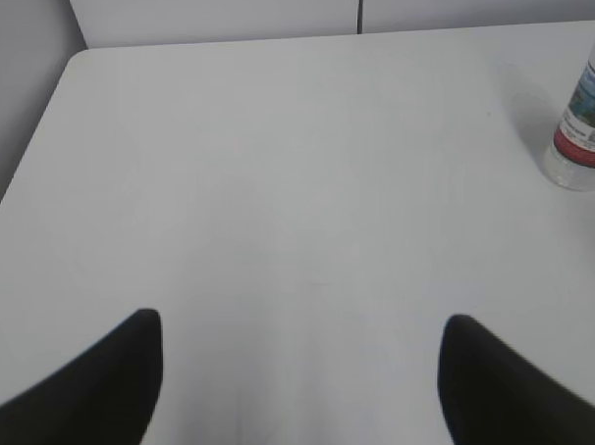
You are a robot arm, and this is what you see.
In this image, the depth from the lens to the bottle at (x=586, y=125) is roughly 40.4 cm.
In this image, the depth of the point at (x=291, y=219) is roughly 45.2 cm.
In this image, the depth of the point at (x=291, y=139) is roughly 53.0 cm.
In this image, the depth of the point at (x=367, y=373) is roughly 35.2 cm.
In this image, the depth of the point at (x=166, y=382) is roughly 35.3 cm.
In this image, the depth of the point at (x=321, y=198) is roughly 46.8 cm.
